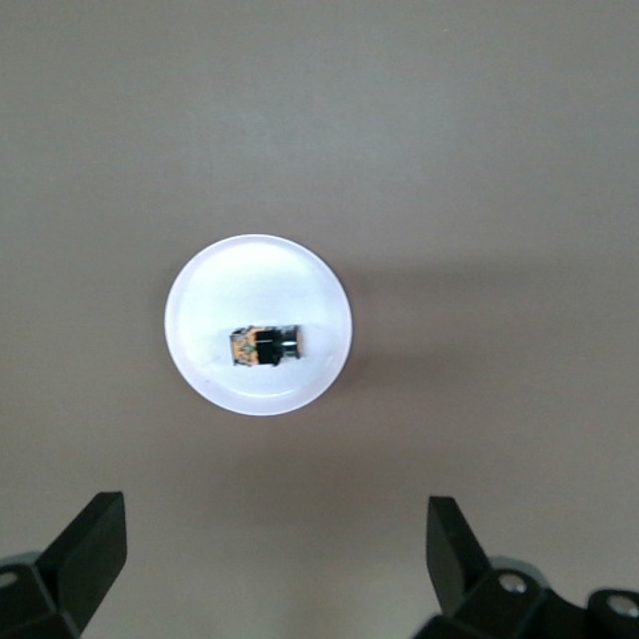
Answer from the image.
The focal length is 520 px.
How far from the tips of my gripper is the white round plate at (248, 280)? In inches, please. 14 inches
